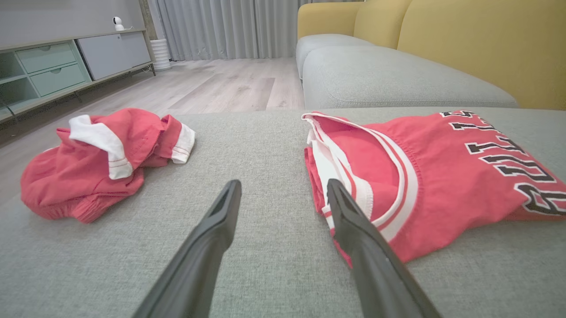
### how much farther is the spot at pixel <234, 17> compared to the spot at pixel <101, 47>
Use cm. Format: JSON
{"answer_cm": 132.9}

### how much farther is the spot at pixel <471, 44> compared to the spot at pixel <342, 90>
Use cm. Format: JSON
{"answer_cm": 16.5}

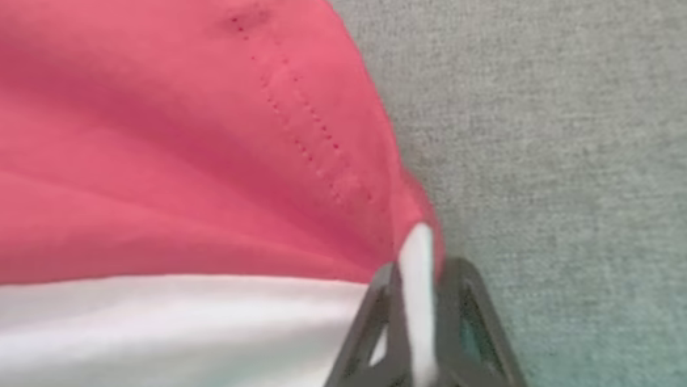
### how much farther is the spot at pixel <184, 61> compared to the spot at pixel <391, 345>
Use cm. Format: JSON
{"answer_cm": 5.9}

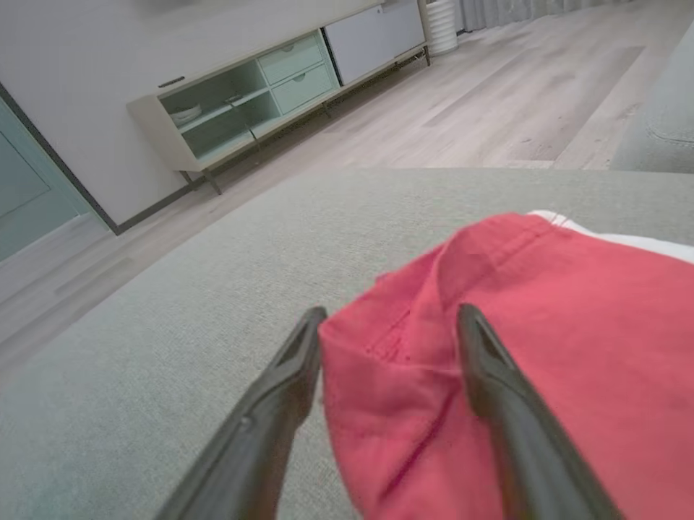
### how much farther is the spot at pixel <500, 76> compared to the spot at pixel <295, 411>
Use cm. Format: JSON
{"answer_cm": 182.1}

